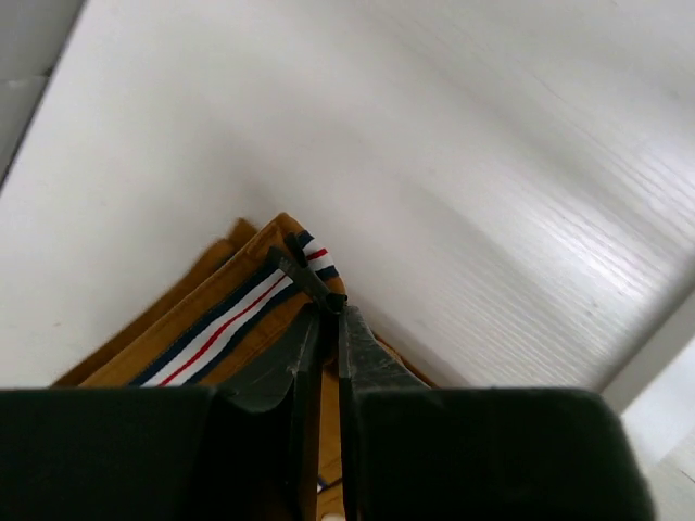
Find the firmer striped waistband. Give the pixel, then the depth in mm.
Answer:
(234, 326), 213 mm

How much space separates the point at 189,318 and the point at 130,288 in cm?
5.6

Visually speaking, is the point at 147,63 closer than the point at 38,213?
Yes

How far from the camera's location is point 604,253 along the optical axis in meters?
0.19

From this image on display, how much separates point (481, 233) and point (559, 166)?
0.04 metres

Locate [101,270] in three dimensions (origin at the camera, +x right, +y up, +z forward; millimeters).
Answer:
(-152, -3, 257)

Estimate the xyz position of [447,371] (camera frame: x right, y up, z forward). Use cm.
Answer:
(5.0, -5.4, 22.0)

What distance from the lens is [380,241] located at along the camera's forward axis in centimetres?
21.6

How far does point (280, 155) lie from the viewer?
0.22 m

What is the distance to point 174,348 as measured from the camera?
0.23 meters

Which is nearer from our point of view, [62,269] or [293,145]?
[293,145]

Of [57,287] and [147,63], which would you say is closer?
[147,63]

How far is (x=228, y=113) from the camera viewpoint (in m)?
0.22

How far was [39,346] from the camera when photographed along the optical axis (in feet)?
0.92

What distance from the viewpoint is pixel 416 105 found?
200 mm

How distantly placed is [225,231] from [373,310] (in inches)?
3.62

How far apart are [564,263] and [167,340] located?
0.21 m

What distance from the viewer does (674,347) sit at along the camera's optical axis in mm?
179
